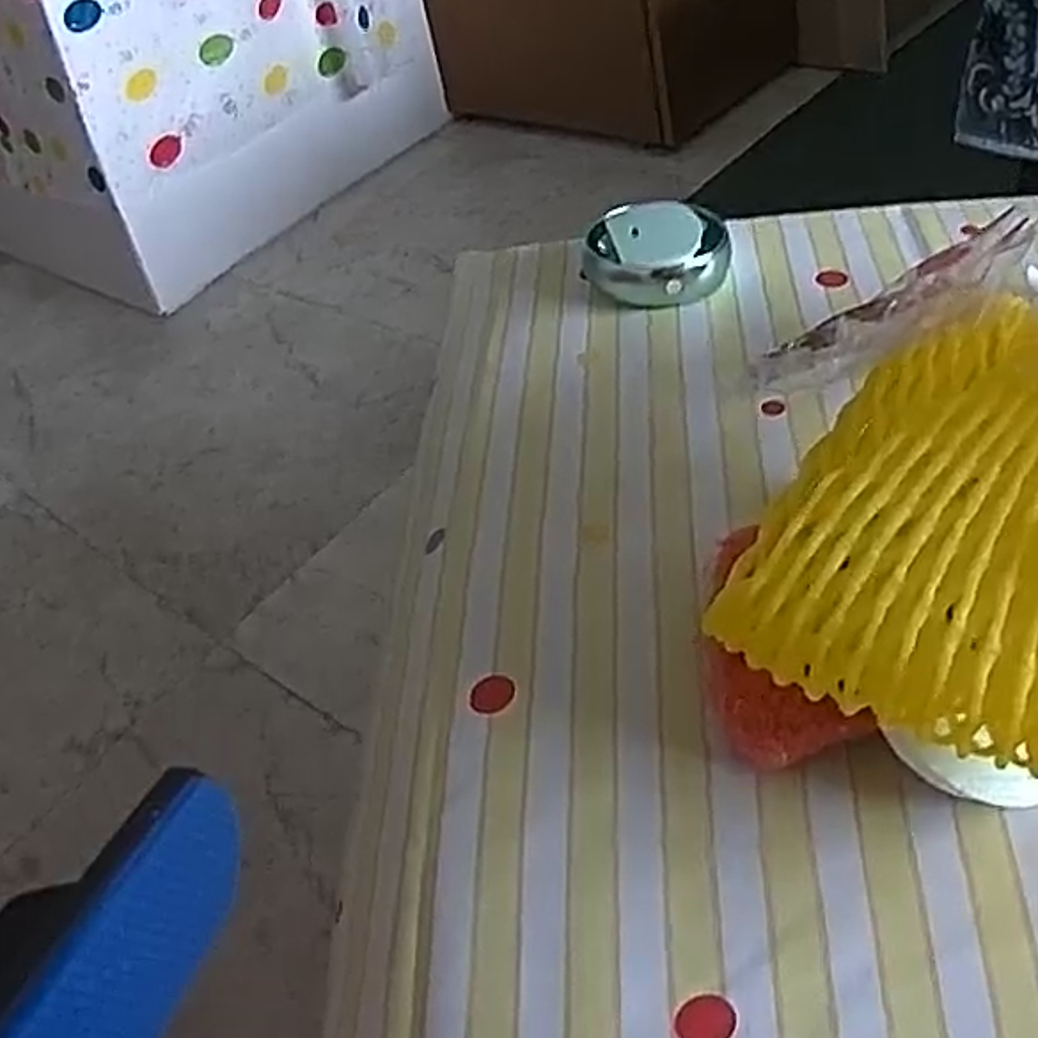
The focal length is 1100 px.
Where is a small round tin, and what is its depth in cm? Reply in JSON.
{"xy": [655, 252], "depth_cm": 48.4}
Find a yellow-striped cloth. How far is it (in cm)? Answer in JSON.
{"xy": [680, 877], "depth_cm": 28.3}
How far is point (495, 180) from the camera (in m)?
1.55
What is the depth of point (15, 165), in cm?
140.2
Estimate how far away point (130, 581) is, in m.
1.02
